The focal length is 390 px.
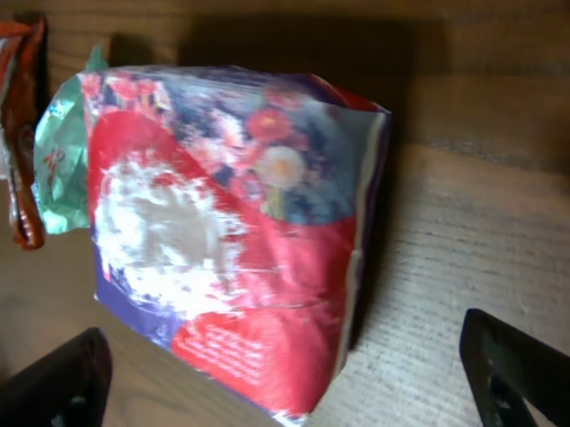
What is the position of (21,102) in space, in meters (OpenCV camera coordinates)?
(-0.189, -0.080, 0.269)

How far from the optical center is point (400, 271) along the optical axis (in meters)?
0.16

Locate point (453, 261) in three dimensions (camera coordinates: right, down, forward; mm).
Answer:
(63, 18, 146)

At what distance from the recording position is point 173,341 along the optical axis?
0.504ft

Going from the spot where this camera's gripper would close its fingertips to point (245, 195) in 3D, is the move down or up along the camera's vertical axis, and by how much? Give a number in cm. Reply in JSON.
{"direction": "up", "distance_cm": 4.0}

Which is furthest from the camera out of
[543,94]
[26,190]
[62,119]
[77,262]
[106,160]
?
[77,262]

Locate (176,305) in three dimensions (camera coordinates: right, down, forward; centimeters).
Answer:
(-4.1, 3.5, 14.4)

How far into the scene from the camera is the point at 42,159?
21.6 centimetres

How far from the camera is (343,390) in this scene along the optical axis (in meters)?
0.19

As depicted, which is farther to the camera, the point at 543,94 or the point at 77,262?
the point at 77,262

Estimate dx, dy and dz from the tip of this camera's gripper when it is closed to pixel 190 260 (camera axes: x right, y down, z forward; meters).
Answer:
(-0.030, -0.018, 0.038)

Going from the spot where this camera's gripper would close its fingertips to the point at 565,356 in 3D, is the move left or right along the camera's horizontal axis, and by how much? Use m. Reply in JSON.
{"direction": "right", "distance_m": 0.055}

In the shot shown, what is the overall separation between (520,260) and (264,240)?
0.09 metres

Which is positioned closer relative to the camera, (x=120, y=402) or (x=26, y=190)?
(x=26, y=190)

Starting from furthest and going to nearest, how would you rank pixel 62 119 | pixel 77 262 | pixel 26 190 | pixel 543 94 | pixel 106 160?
pixel 77 262
pixel 26 190
pixel 62 119
pixel 106 160
pixel 543 94

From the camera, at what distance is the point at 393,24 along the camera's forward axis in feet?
0.46

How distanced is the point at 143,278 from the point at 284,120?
0.282 ft

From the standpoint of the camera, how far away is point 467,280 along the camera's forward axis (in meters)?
0.14

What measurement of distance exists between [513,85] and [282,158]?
0.08m

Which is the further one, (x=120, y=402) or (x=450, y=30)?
(x=120, y=402)

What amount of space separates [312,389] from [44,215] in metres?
0.19

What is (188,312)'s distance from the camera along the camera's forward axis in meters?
0.14

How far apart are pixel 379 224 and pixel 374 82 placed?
0.06 meters

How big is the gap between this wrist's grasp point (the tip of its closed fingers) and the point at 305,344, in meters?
0.04

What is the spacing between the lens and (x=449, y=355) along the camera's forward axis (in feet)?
0.51

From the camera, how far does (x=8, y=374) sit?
45.4cm

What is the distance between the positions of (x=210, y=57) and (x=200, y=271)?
0.372 feet
